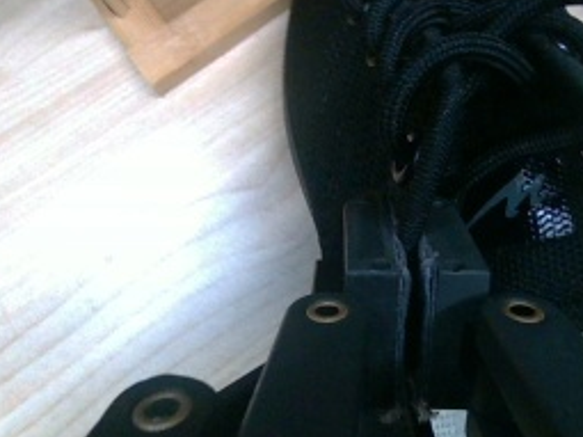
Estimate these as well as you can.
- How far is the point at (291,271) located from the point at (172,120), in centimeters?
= 8.3
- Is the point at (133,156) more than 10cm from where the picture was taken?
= Yes
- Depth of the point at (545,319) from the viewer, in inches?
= 2.7
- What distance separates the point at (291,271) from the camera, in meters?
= 0.190
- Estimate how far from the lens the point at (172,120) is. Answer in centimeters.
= 21.5
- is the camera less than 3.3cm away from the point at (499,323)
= No
